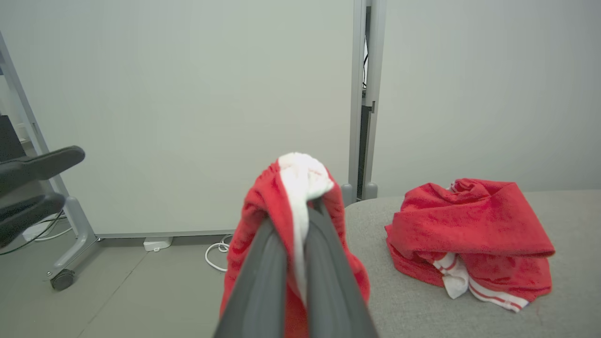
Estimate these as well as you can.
### I'd like the distance from the camera to the spot at [176, 319]. Measure in mm. Just the number.
610

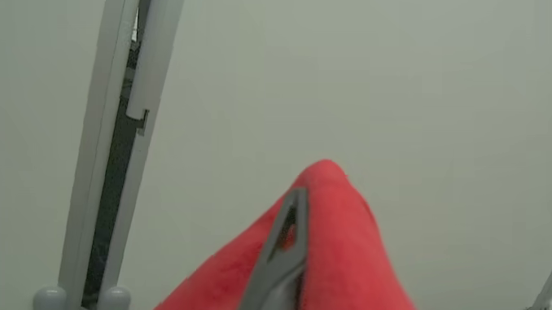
### I'd like the distance from the camera to the spot at [326, 15]. Measure in mm. Just the number.
539

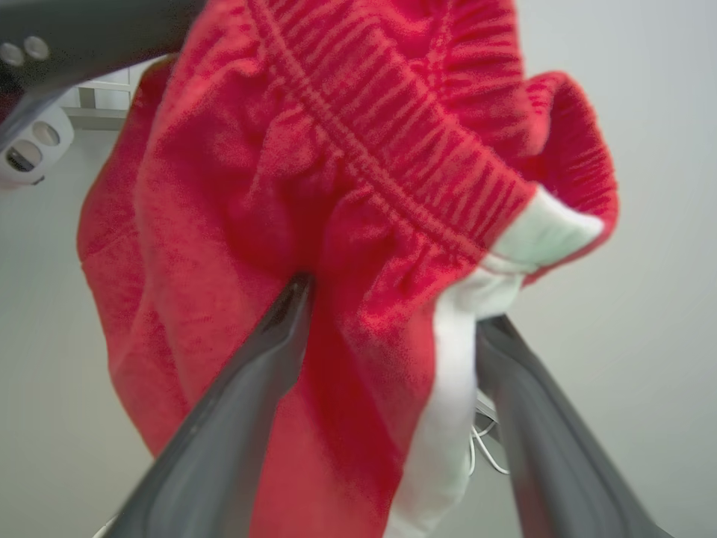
### I'd like the distance from the camera to the spot at [708, 205]. Measure in mm. Just the number.
426

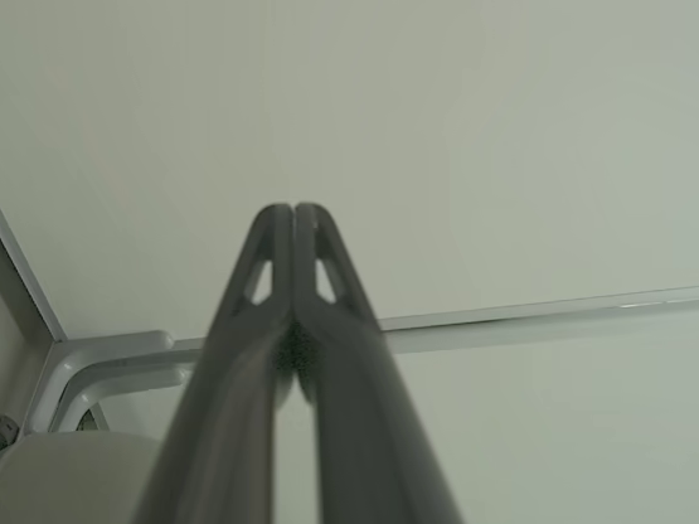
### I'd like the distance from the camera to the spot at [273, 156]. Measure in mm. Just the number.
756

